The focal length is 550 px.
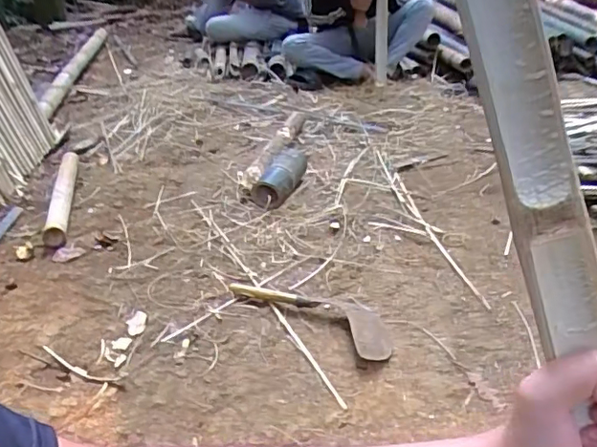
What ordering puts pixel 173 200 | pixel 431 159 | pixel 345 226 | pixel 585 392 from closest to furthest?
pixel 585 392
pixel 345 226
pixel 173 200
pixel 431 159

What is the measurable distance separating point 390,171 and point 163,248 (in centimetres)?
79.2

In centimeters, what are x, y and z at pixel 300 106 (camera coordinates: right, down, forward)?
(1.1, -52.3, 246.0)

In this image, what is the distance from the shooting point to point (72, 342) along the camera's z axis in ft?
3.754

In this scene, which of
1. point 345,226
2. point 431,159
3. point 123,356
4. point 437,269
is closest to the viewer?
point 123,356

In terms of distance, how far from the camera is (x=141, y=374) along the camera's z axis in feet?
3.447

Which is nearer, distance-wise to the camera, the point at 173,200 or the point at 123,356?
the point at 123,356

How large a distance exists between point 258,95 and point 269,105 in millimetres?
189

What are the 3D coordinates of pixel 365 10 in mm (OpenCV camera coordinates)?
(330, -1046, 2696)

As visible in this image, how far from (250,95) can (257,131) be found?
48.6 cm

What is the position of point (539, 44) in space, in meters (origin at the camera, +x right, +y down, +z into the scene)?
(0.118, -0.088, 0.270)

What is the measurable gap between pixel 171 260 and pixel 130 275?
4.81 inches

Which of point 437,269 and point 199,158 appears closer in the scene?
point 437,269

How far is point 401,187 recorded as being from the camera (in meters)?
1.740

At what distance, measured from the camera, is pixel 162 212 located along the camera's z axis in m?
1.609

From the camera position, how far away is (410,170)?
183.5 centimetres

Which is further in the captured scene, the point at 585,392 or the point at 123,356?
the point at 123,356

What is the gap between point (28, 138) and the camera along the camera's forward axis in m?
2.082

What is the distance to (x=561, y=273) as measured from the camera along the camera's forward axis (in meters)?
0.293

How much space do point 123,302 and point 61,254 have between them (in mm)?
330

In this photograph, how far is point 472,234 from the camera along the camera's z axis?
4.792ft

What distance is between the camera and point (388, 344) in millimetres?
1081

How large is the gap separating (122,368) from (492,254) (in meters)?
0.899
